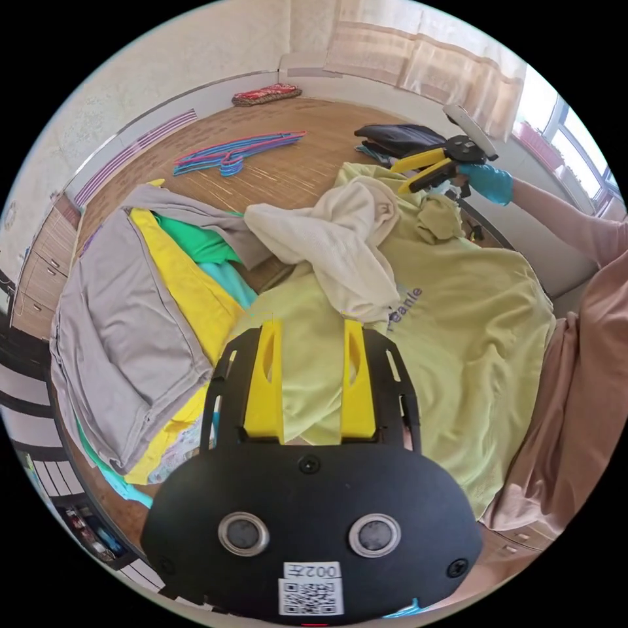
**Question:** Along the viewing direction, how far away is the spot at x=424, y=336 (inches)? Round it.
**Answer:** Depth: 10 inches.

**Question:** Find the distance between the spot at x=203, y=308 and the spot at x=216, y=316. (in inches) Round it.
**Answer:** Around 1 inch, point to point.

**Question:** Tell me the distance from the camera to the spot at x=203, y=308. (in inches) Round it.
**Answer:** 9 inches, roughly.

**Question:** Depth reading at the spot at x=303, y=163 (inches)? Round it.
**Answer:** Around 16 inches.

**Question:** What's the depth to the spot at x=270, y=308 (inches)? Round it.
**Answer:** Maybe 9 inches.

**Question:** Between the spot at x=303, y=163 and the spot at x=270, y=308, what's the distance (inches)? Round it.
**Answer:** approx 18 inches

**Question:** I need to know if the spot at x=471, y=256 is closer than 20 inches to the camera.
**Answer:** Yes.

